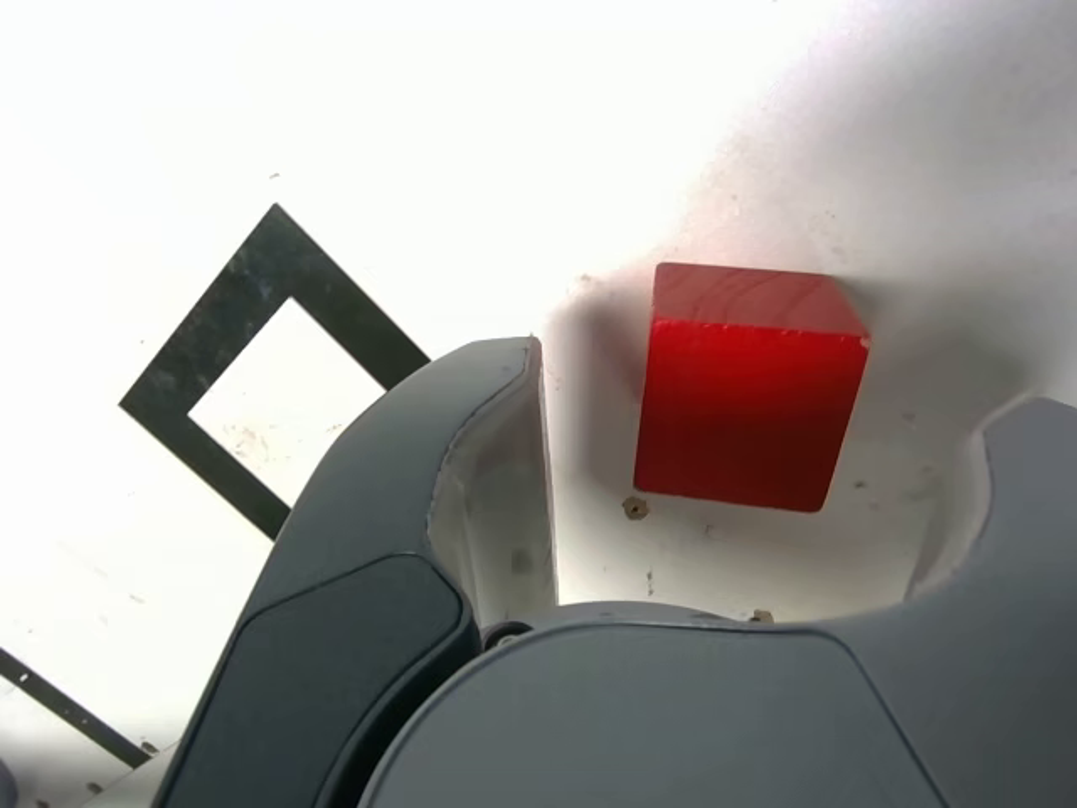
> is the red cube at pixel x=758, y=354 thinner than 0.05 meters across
yes
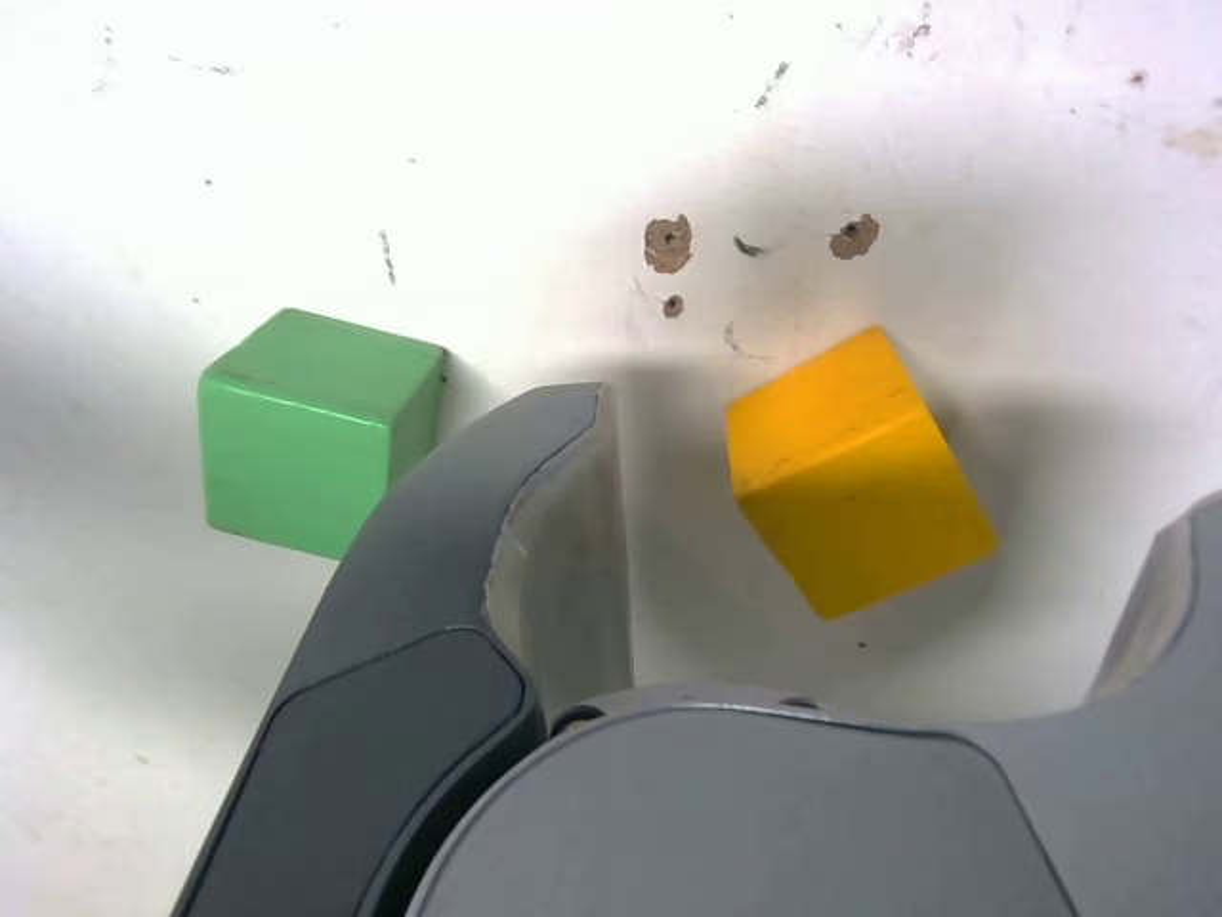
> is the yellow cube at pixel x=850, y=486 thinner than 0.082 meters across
yes
